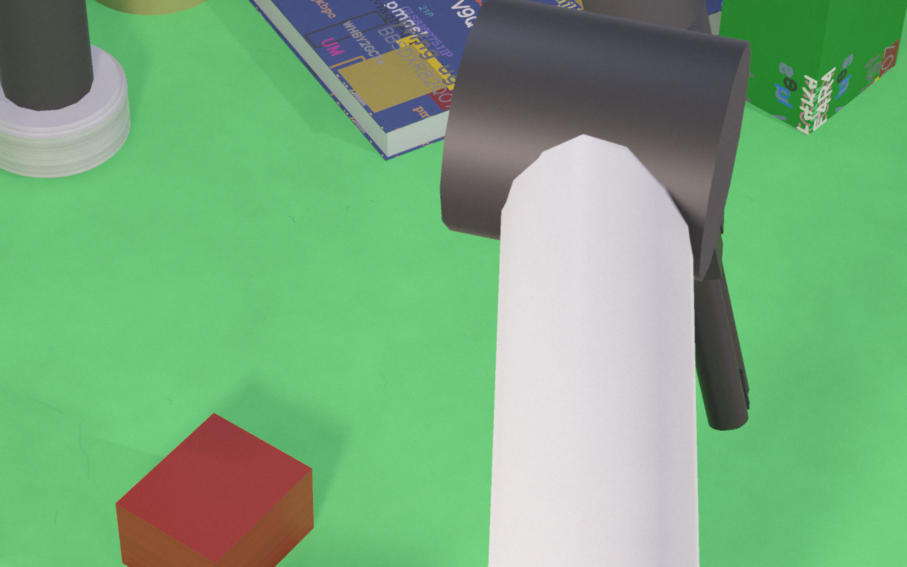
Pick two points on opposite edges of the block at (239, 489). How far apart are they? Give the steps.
Physical size ≈ 8.1 cm
Edges: (130, 489), (312, 489)
Size in the image = 312 − 130 = 182 px
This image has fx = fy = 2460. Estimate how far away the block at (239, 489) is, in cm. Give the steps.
Distance = focal length × physical size / size in the image = 2460 × 8.1 / 182 = 109.5 cm
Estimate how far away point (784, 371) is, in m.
1.200
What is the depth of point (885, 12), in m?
1.324
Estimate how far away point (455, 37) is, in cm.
135.0
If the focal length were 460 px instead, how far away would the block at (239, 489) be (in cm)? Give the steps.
Distance = focal length × physical size / size in the image = 460 × 8.1 / 182 = 20.5 cm
